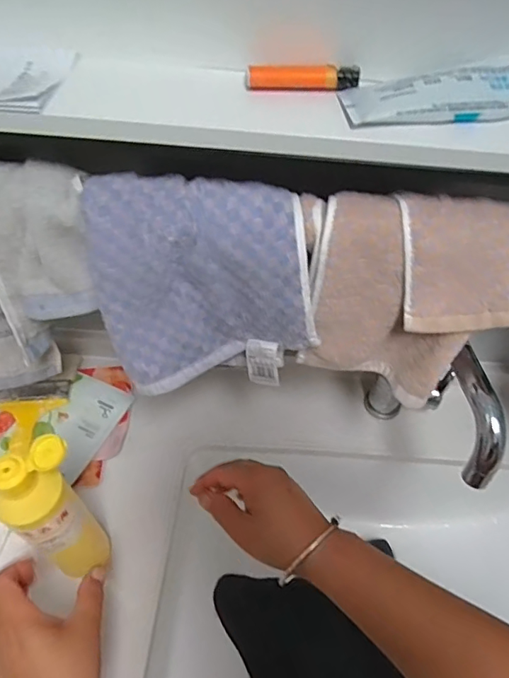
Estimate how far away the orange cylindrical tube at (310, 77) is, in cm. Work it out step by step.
Endpoints: (246, 77), (359, 77)
Physical size ≈ 8.1 cm
Size in the image = 359 − 246 = 113 px
Focal length ≈ 500 px
Depth = focal length × physical size / size in the image = 500 × 8.1 / 113 = 35.8 cm
